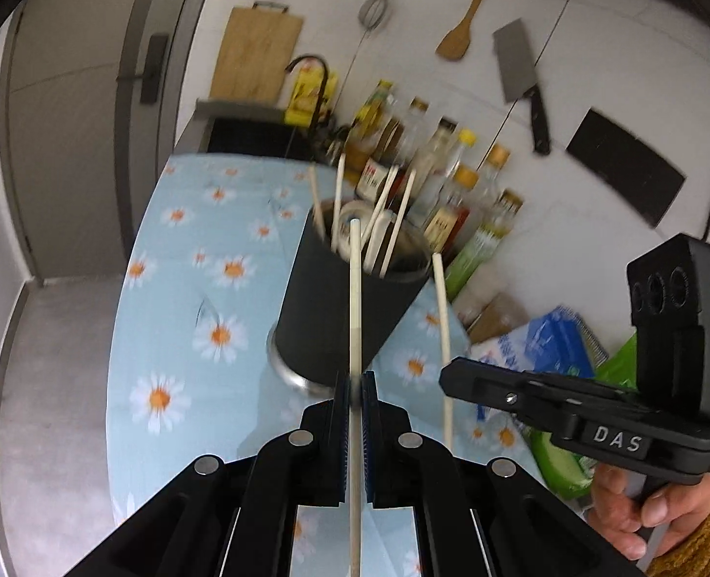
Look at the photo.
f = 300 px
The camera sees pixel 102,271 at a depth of 1146 millimeters.
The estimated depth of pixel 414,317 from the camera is 429 millimeters.
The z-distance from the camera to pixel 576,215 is 330 millimeters.
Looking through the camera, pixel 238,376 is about 275 millimeters away.
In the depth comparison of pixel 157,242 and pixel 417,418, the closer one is pixel 417,418.
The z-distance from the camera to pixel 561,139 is 330 millimeters.
